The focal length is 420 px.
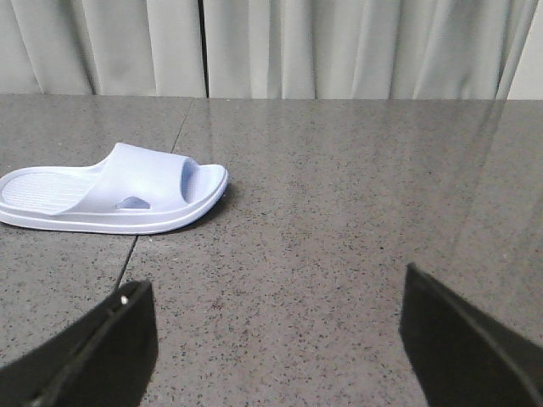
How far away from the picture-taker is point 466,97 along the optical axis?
76.5 cm

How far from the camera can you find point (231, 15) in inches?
26.74

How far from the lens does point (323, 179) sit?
1.675 feet

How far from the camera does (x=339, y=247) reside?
1.320 ft

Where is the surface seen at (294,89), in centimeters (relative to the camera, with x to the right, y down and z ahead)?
(4.6, -18.6, 74.5)

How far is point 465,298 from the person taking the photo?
35.1 cm

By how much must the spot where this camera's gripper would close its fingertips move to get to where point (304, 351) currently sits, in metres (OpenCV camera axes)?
(0.022, 0.082, 0.187)

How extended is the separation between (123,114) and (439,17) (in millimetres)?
532

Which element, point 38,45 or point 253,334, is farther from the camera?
point 38,45

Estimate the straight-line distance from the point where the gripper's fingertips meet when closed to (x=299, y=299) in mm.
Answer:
236

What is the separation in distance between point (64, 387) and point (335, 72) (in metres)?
0.732

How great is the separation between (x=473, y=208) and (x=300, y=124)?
28.7cm

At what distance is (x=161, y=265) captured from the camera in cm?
37.6

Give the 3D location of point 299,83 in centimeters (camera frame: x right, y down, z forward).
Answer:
(5.5, -19.5, 74.0)

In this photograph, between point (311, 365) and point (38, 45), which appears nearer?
point (311, 365)

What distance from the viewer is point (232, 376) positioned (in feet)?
0.939

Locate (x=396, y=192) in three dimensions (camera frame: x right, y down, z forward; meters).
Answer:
(0.149, -0.002, 0.489)

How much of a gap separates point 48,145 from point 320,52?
0.452 m

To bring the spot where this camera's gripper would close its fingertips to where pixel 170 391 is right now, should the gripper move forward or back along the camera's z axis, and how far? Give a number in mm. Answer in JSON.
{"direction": "forward", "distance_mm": 160}

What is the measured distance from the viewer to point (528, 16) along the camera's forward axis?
2.256 feet

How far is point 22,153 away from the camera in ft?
1.809

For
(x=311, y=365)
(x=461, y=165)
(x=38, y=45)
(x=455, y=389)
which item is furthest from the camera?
(x=38, y=45)

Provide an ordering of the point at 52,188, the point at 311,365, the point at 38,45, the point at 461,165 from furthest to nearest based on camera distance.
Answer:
the point at 38,45 > the point at 461,165 > the point at 52,188 > the point at 311,365

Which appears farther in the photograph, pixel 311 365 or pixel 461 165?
pixel 461 165

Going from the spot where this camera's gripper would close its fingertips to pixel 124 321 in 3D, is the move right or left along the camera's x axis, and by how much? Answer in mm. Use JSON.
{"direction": "left", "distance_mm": 36}

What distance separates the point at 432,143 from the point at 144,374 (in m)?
0.574

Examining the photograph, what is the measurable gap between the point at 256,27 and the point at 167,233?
0.427 meters
